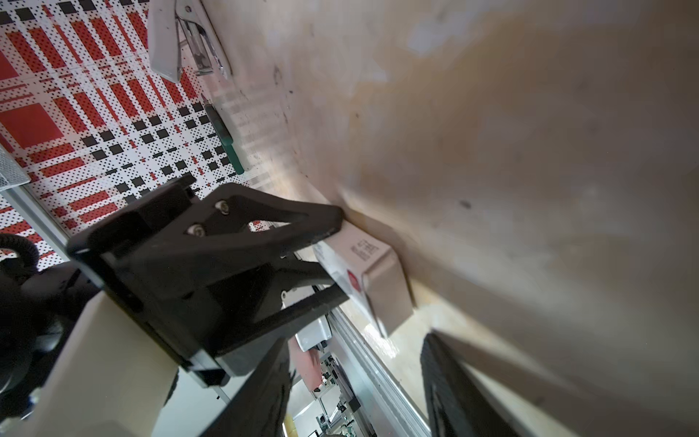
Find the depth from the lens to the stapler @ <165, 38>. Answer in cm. It's about 17.4 cm away.
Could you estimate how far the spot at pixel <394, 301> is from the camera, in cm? Roughly 9.0 cm.
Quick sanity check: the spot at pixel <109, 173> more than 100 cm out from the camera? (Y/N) N
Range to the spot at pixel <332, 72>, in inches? 2.9 in, roughly.
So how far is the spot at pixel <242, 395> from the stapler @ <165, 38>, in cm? About 22.2 cm.
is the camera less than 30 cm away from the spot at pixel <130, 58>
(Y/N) N
